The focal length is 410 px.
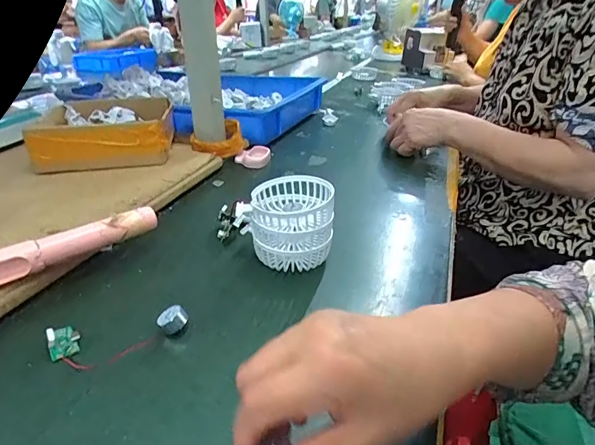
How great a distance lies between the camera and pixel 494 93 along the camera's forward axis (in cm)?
73.7

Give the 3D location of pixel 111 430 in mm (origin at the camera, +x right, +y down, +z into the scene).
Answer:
(-129, 144, 281)

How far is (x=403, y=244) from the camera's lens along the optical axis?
19.42 inches

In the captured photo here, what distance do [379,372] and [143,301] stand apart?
271mm

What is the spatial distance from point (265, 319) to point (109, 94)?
0.650 meters

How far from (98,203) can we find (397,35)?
1.153 metres

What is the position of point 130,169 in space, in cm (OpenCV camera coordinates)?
(-24.3, -7.8, 59.1)

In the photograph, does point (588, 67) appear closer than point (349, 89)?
Yes

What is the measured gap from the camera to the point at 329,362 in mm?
201

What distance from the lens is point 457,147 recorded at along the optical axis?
68.2cm

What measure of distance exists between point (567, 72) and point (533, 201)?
0.691ft

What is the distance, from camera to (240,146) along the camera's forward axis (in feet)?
2.252

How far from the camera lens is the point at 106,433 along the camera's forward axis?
0.279m

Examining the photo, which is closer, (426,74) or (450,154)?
(450,154)

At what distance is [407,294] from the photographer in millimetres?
415

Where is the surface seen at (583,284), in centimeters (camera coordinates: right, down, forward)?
(22.6, 4.9, 32.1)

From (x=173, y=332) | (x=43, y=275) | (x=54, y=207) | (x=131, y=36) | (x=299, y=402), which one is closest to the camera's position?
(x=299, y=402)

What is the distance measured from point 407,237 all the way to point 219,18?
1821 mm

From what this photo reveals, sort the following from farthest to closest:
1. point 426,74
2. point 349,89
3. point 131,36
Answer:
point 131,36 > point 426,74 > point 349,89

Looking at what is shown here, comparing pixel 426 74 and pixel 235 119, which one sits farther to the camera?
pixel 426 74

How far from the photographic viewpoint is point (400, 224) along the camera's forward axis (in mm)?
534

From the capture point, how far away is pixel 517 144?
0.629m

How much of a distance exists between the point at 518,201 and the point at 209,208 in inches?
20.64
